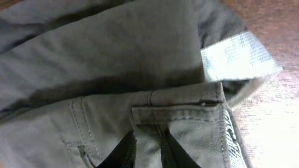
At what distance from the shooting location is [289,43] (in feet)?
0.311

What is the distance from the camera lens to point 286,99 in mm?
108

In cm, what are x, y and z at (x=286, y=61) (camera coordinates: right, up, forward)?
(9.1, 1.5, 9.9)

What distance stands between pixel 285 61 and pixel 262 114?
1.67 inches

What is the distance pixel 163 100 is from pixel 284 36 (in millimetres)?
86

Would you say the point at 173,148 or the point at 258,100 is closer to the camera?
the point at 173,148

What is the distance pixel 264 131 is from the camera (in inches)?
4.78

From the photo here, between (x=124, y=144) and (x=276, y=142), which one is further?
(x=276, y=142)

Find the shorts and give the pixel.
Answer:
[117, 60]

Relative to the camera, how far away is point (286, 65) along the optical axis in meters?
0.100

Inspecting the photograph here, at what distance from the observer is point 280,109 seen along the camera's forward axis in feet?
0.367

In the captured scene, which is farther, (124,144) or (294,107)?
(294,107)

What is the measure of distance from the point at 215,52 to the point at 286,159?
116mm

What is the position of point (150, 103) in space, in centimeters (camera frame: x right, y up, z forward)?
(0.2, -1.3, 9.8)

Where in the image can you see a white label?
[236, 55]

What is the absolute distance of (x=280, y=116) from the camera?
0.373 ft

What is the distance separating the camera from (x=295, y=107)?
0.356 ft

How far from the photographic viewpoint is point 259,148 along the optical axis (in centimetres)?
12.9
